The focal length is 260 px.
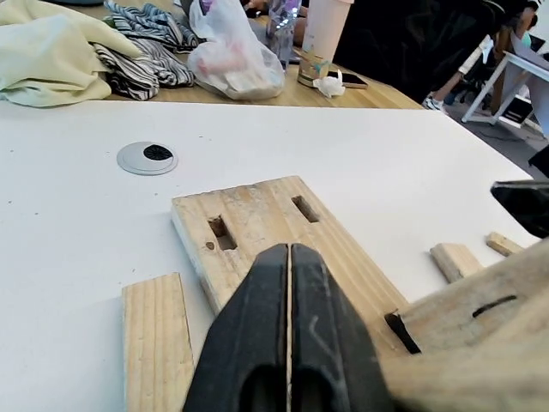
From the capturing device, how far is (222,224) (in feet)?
0.715

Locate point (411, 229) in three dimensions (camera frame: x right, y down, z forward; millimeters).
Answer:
(158, 5, 319)

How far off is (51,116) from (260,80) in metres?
0.323

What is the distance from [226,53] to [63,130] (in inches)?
11.00

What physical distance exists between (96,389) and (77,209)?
0.497 ft

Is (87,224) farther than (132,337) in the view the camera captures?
Yes

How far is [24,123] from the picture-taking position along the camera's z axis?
28.2 cm

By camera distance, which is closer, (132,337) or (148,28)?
(132,337)

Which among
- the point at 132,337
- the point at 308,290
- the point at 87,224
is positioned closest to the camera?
the point at 308,290

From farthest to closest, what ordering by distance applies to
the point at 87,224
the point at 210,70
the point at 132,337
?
the point at 210,70 → the point at 87,224 → the point at 132,337

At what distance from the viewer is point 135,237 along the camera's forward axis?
0.224m

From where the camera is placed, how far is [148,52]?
43.1cm

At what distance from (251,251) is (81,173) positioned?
0.646 ft

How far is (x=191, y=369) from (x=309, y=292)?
0.392 feet

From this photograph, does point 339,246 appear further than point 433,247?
No

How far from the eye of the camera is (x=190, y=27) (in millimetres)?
461

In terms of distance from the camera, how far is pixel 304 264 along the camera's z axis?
3.03 inches

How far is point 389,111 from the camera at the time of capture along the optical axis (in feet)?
1.849

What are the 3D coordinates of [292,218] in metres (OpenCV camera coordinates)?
(0.009, -0.006, 0.226)

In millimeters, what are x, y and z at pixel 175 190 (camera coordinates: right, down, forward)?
(-111, -35, 269)

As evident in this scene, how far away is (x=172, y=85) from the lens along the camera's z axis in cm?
42.4

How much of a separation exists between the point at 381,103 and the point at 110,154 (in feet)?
1.968

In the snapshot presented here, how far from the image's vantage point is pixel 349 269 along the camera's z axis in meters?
0.198
